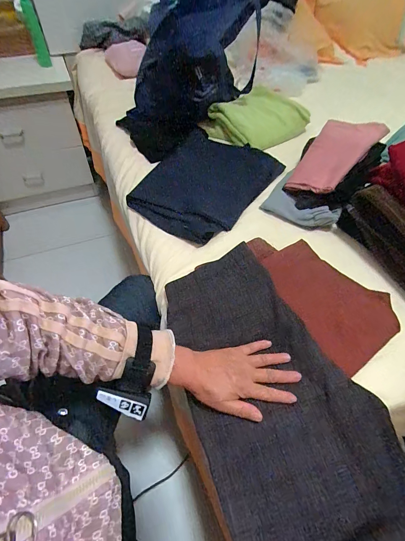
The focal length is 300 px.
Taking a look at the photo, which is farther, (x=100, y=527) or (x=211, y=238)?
(x=211, y=238)

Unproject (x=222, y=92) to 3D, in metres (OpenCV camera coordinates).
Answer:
(0.055, -0.476, 0.798)

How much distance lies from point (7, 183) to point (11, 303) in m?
1.099

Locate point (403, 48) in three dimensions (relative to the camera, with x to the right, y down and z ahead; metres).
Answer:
(0.893, -0.984, 1.319)

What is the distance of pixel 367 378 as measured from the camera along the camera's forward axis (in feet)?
1.376

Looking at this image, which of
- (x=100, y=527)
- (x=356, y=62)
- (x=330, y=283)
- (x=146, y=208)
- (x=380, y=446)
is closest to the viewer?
(x=100, y=527)

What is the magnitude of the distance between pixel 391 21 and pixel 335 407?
163.8cm

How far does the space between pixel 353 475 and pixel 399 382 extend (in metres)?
0.146

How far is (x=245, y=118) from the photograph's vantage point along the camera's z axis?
0.772 meters

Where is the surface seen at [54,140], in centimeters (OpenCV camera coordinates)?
(-52.0, -45.6, 104.8)

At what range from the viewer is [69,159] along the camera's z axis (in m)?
1.120

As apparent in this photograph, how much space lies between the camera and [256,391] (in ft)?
1.324

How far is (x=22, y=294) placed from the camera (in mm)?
278

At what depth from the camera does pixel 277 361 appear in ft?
1.414

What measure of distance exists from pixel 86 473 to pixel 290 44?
133.6 cm

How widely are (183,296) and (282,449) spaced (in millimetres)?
253

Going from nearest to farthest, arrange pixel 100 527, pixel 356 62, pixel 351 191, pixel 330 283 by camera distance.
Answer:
pixel 100 527 → pixel 330 283 → pixel 351 191 → pixel 356 62

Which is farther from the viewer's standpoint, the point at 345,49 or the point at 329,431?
the point at 345,49

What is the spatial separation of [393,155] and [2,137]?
1.108m

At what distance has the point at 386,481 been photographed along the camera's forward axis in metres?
0.342

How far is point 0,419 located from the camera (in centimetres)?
22.0

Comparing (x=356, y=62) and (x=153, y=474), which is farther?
(x=356, y=62)

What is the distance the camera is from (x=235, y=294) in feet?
1.547
